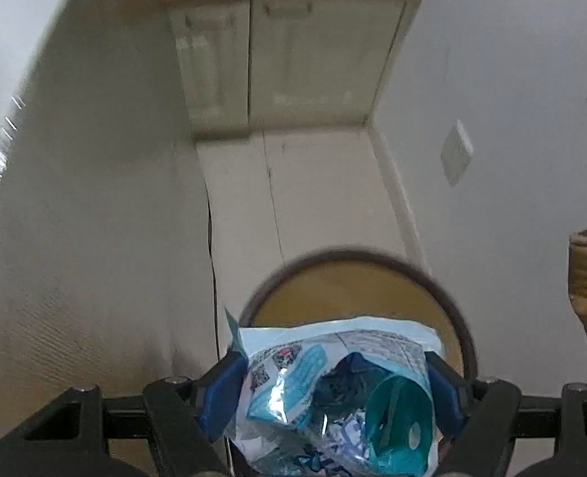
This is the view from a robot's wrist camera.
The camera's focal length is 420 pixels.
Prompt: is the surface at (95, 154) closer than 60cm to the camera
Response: Yes

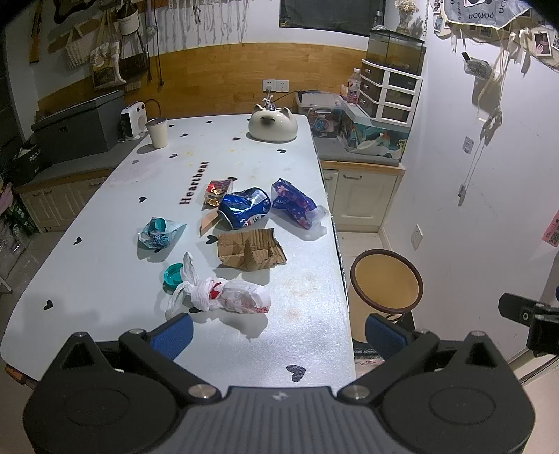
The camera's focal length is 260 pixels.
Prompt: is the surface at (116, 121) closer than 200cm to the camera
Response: Yes

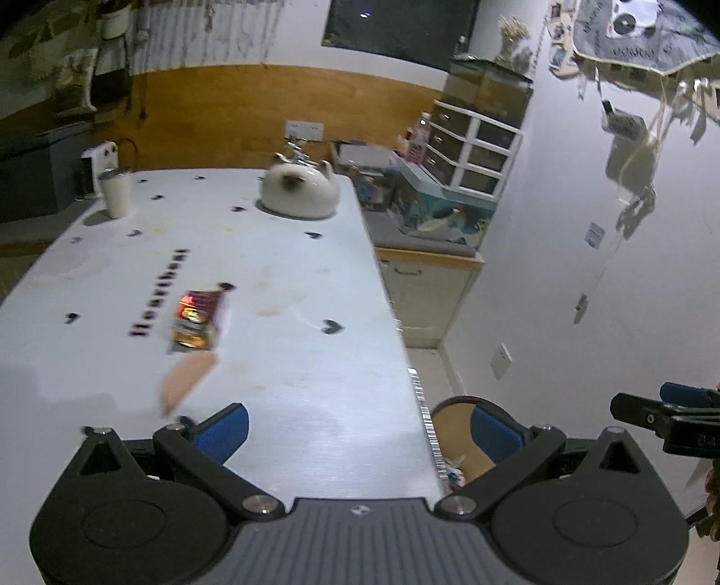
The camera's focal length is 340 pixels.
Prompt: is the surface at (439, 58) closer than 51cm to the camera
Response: No

